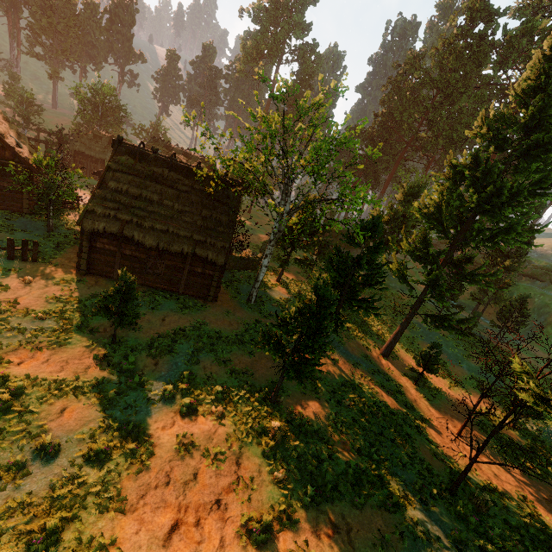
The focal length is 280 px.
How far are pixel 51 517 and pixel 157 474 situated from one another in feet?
8.06

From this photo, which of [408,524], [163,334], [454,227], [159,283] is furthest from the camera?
[454,227]

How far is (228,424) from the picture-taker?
34.3ft

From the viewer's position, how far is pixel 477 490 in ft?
35.4

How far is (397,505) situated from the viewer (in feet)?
31.4

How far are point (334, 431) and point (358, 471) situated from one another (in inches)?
77.9

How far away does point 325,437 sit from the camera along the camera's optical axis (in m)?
11.5

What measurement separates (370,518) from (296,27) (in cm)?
7443

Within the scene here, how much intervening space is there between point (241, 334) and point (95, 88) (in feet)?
177

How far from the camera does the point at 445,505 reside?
10.3 metres

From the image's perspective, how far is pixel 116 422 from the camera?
9.17 metres

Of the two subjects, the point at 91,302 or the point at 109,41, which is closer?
the point at 91,302

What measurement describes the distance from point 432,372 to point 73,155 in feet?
163

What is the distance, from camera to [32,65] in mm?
75938

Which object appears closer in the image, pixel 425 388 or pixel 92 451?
pixel 92 451

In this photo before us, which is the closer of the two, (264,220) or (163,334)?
(163,334)

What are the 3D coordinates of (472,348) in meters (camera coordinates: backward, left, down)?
(-28.38, -20.17, 7.40)

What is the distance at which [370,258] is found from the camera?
16.5 m

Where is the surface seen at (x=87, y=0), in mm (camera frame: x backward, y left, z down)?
(-60656, 41417, -60561)

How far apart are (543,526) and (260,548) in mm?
11943

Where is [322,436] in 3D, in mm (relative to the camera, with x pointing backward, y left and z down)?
(-11492, -1921, 6698)

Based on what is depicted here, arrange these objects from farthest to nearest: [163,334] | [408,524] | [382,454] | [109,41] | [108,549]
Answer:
[109,41], [163,334], [382,454], [408,524], [108,549]

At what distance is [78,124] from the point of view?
53.1m
